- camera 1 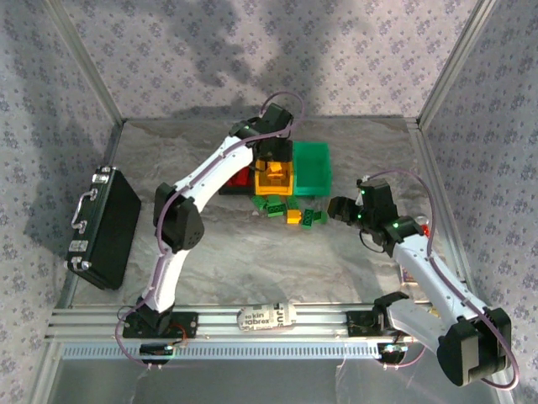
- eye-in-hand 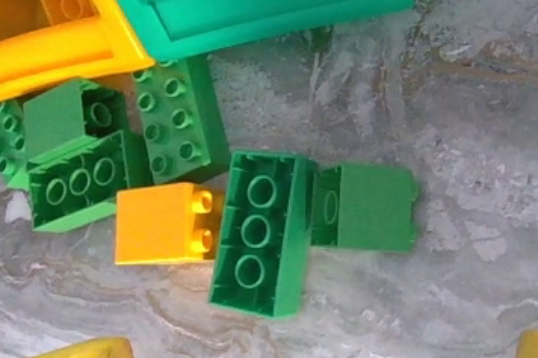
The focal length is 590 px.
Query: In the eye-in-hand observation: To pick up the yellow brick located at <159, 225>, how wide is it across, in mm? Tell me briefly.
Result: Best guess: 45 mm.
